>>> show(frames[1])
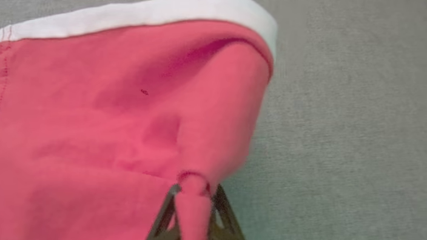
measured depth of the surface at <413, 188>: 22.7 cm
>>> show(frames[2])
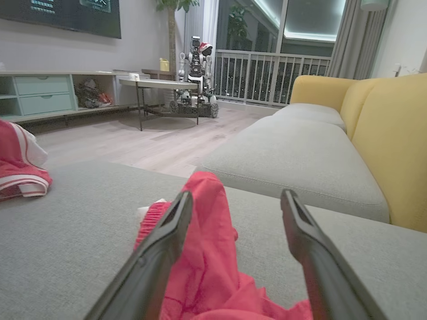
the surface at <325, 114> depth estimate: 177.4 cm
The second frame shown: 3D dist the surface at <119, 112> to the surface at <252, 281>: 325.0 cm
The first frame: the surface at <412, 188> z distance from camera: 22.7 cm
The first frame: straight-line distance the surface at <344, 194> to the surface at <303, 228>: 4.0 cm
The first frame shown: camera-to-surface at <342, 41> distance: 28.6 cm
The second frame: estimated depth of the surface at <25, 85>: 176.9 cm
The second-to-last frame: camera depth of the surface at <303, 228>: 20.4 cm
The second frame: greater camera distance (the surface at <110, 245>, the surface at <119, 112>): the surface at <119, 112>
